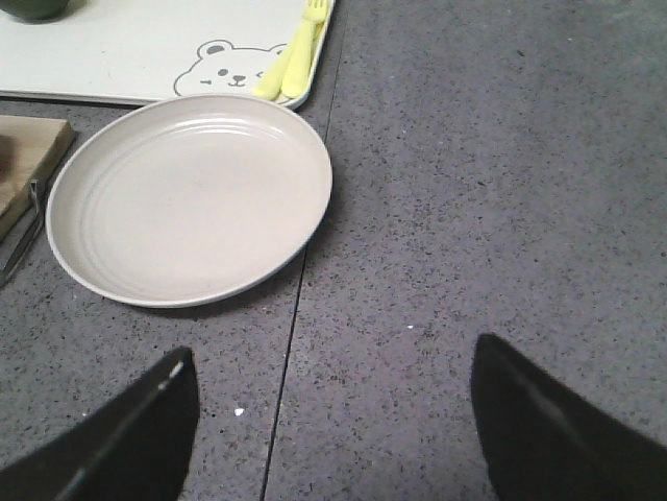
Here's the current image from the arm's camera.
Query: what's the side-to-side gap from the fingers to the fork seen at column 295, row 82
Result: That's 3.6 cm left.
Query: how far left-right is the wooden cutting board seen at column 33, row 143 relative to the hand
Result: 24.1 cm left, roughly.
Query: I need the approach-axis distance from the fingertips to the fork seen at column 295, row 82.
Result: Approx. 37.4 cm.
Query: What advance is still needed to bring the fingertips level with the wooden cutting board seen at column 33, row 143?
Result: About 31.2 cm along the axis.
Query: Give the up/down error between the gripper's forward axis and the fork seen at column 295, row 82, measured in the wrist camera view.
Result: I'd say 4.0 cm up.
